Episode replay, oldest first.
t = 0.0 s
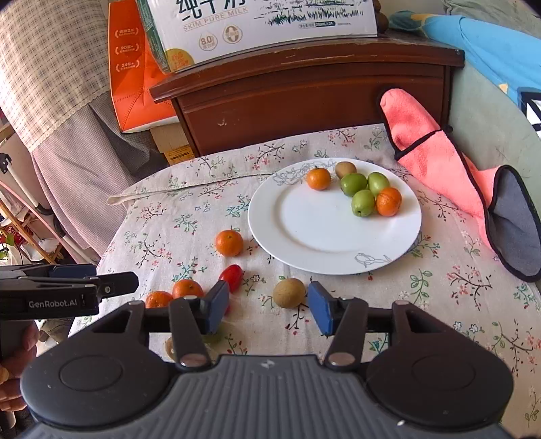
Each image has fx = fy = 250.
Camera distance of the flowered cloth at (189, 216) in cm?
Around 34.8 cm.
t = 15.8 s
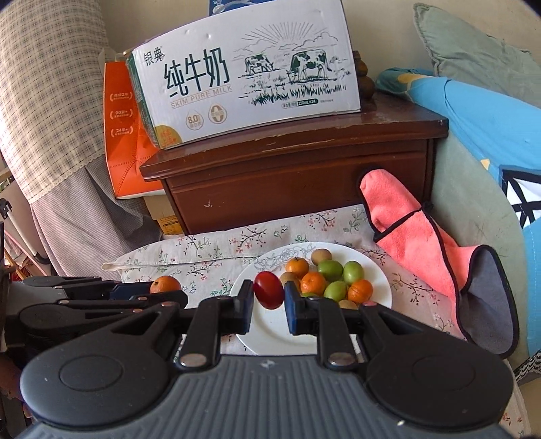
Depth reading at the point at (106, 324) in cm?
Around 11.7 cm.
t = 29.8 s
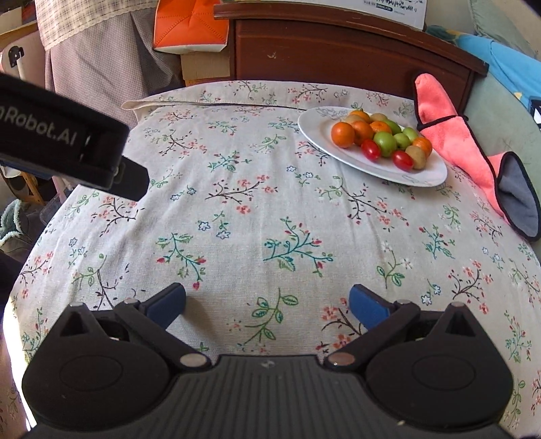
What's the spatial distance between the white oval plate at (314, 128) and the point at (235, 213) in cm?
Around 16.5 cm.
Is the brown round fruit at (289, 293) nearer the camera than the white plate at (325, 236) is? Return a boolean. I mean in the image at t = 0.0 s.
True
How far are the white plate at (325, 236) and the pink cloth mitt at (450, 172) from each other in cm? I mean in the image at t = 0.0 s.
Around 19.8 cm.
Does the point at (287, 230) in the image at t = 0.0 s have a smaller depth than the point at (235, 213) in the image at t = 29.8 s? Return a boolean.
False
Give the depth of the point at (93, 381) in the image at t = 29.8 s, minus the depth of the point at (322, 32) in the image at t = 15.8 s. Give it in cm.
-24.3 cm.
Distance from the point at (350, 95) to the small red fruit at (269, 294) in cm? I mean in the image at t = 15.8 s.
Around 34.1 cm.
